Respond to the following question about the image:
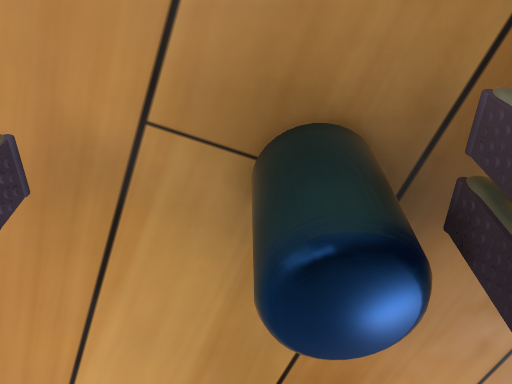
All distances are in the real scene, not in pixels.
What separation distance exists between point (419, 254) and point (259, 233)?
4.4 cm

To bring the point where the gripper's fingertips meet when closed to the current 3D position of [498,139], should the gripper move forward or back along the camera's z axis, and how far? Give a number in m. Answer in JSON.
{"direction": "back", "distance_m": 0.017}

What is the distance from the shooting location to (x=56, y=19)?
144mm

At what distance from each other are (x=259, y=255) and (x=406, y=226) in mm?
40

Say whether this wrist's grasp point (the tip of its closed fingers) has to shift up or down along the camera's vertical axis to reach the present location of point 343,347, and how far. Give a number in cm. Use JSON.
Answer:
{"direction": "down", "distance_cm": 5.1}

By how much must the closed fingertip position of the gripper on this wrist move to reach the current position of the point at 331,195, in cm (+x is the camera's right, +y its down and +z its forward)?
(2.3, 0.9, -0.5)

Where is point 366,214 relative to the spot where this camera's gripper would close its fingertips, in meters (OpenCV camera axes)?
(0.031, 0.014, -0.012)

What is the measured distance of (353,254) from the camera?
112mm

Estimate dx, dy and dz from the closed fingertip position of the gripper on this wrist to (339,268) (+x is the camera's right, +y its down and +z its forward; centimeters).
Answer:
(2.3, 2.6, -1.6)

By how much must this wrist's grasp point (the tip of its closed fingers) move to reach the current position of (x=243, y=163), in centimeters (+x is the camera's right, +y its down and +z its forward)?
(-0.1, -0.3, 4.3)

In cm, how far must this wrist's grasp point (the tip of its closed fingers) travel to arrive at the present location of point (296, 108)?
4.2

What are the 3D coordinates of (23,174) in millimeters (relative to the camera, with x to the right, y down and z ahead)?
(-63, -5, 128)

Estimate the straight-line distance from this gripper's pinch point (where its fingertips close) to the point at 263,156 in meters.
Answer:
0.035

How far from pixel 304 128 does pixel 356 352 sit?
7.4cm

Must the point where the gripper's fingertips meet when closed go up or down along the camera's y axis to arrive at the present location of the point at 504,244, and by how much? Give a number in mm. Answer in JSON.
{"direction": "down", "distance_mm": 20}

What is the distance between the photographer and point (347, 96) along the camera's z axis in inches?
6.29

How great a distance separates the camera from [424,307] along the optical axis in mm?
123

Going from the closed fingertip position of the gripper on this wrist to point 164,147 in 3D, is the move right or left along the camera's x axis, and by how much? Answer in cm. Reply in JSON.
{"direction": "left", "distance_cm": 3.0}

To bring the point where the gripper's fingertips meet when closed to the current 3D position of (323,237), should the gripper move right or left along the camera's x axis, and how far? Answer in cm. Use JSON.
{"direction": "right", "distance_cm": 1.9}

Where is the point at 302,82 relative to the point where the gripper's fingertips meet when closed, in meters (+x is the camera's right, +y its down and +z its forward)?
(0.019, -0.029, 0.027)
